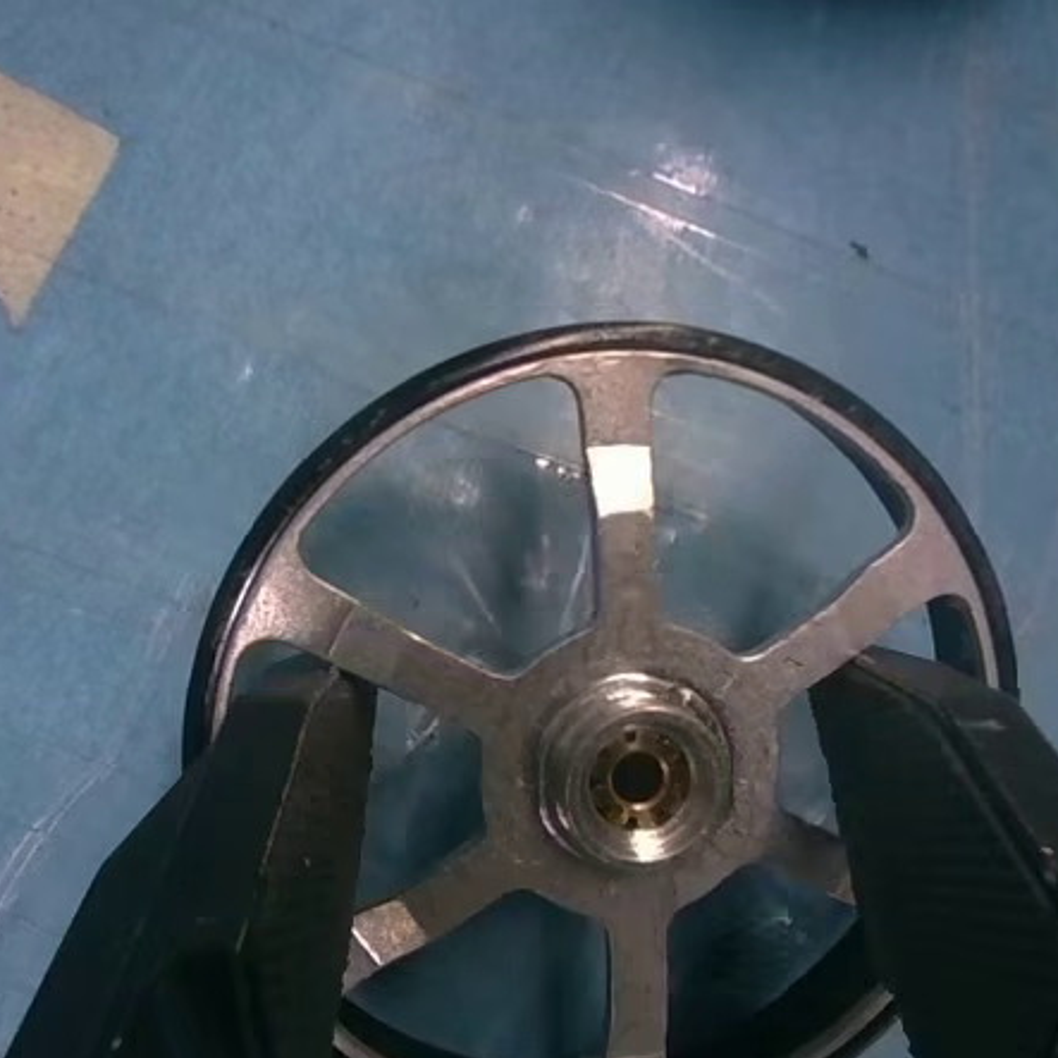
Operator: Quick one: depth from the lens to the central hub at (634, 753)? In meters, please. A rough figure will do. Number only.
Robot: 0.09
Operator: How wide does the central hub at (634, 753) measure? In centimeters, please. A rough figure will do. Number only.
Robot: 2
